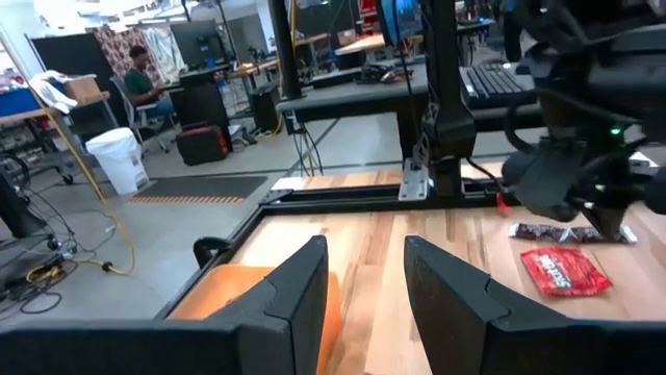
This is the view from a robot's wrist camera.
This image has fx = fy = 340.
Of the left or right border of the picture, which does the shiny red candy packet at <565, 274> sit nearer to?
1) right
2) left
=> 1
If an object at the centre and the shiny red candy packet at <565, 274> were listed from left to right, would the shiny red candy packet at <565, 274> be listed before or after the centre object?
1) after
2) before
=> 1
